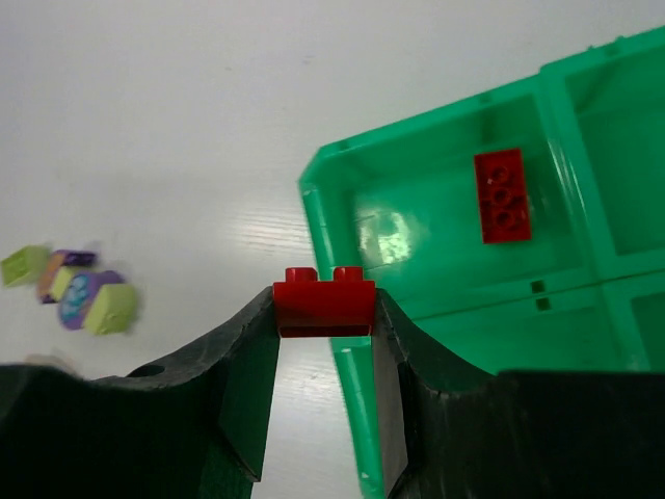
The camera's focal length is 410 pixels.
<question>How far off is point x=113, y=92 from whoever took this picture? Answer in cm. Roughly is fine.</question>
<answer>43 centimetres.</answer>
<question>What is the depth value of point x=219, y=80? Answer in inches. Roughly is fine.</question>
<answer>15 inches.</answer>
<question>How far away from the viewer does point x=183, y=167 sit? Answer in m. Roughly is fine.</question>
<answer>0.40 metres.</answer>
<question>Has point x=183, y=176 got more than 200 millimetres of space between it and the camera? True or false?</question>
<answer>True.</answer>
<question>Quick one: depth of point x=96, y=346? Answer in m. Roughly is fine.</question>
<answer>0.42 metres.</answer>
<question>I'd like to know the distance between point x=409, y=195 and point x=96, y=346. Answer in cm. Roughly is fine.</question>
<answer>36 centimetres.</answer>
